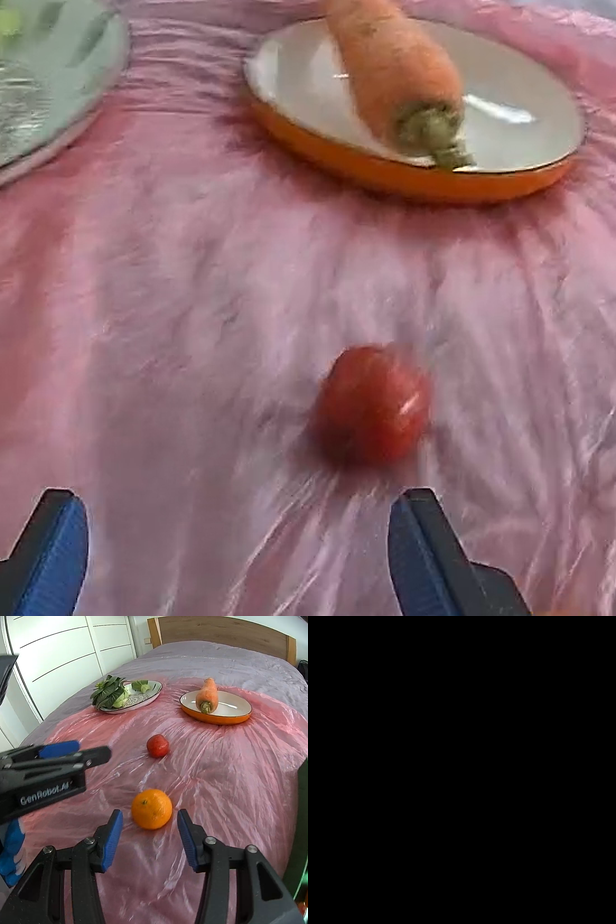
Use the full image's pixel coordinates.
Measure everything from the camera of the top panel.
- For a two-finger grasp, how wide is the red fruit at (372,402), in centimetres? Leave out the unit.
= 3.2
- How far back from the lens is the red fruit at (372,402), in centimetres? Leave out the unit.
= 18.0
